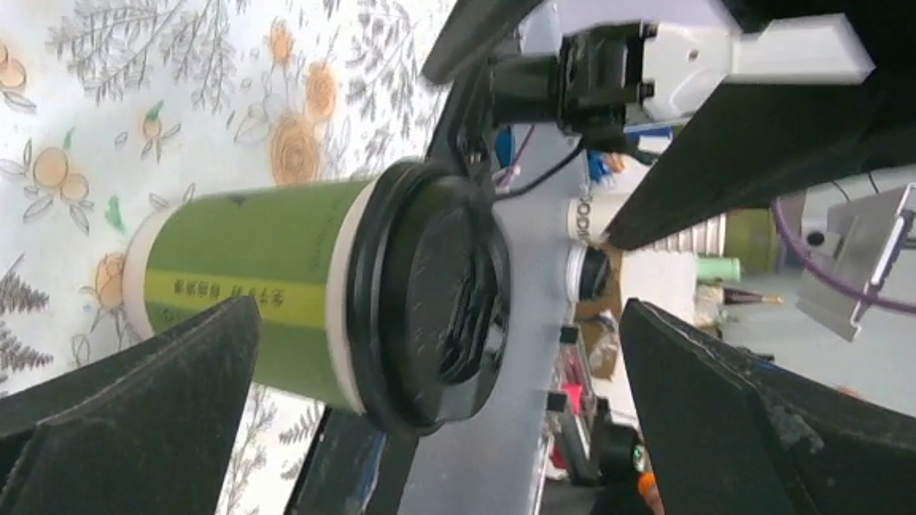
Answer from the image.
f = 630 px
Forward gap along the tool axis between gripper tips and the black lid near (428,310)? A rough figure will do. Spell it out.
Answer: two centimetres
